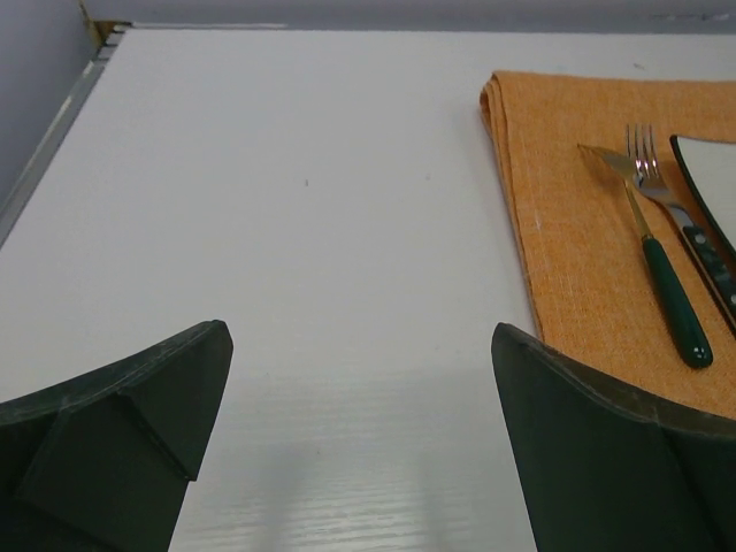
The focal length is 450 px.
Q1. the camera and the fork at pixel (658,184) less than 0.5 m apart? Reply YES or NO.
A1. YES

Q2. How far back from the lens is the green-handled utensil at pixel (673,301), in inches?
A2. 10.1 in

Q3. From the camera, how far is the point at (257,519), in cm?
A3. 19.8 cm

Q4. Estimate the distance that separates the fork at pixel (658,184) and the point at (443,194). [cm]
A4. 15.8 cm

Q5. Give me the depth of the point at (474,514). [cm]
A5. 20.1 cm

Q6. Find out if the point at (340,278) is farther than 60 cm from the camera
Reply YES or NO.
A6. NO

